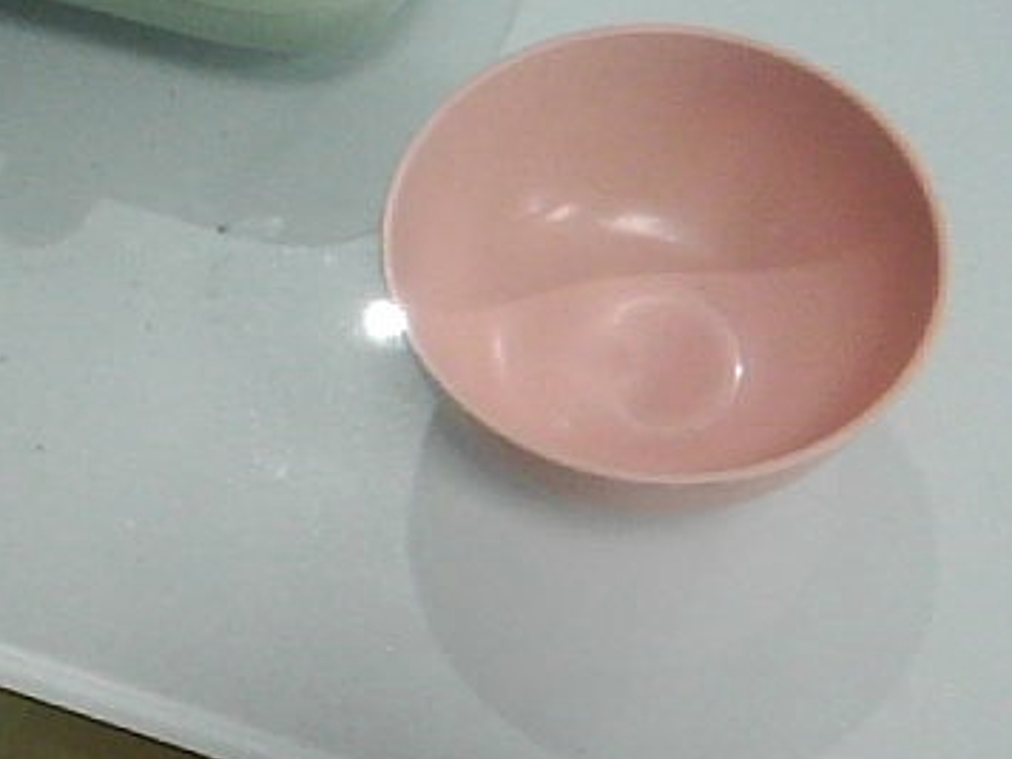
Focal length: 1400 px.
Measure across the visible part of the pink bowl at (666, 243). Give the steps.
Physical span ≈ 13.6 cm
Edge pixels: (385, 254), (939, 254)
Span in pixels = 939 − 385 = 554 px
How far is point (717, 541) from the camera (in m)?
0.37
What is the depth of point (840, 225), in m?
0.38
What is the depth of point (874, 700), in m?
0.35
